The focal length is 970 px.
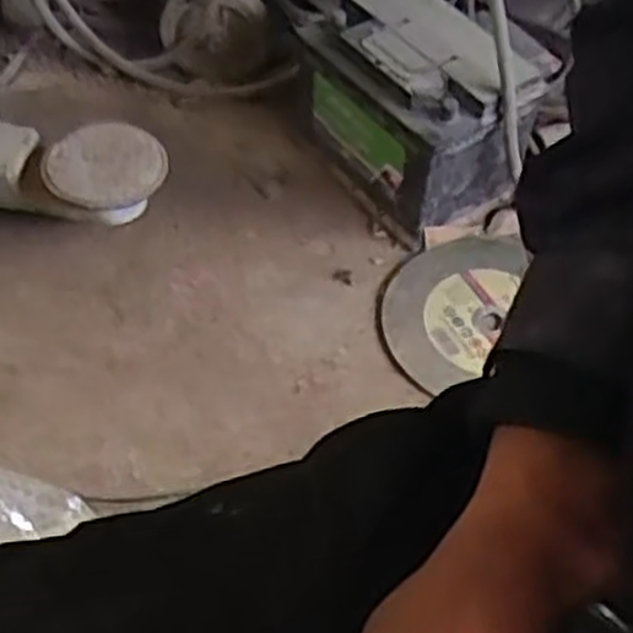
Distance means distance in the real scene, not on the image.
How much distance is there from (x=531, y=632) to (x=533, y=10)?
46.79 inches

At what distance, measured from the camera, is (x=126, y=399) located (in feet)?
3.199

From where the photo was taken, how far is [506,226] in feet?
3.719

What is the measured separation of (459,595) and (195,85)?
103.3cm

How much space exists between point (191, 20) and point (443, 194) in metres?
0.394

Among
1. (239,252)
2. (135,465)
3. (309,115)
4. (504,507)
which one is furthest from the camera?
(309,115)

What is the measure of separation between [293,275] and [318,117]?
20.3cm

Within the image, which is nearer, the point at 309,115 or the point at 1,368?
the point at 1,368

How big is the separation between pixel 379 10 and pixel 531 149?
23.2 centimetres

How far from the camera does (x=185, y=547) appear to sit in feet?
1.466

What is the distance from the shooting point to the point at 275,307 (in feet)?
3.415

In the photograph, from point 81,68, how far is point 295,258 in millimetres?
391

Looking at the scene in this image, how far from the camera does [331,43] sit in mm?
1025

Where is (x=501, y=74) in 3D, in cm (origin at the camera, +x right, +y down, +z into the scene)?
(19.3, -25.1, 101.1)

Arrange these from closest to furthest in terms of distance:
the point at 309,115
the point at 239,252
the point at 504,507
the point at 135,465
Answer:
the point at 504,507 < the point at 135,465 < the point at 239,252 < the point at 309,115

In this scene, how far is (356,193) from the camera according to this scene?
3.797 ft

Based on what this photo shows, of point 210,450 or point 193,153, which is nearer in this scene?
point 210,450

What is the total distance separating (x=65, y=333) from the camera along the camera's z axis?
102.0 centimetres

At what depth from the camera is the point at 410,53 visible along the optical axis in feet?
3.386

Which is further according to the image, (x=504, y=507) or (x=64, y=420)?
(x=64, y=420)

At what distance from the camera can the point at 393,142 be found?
39.69 inches

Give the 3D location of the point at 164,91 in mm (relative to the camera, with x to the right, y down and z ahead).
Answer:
(-193, -286, 1250)

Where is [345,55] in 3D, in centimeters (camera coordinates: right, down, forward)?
(3.1, -27.1, 101.6)
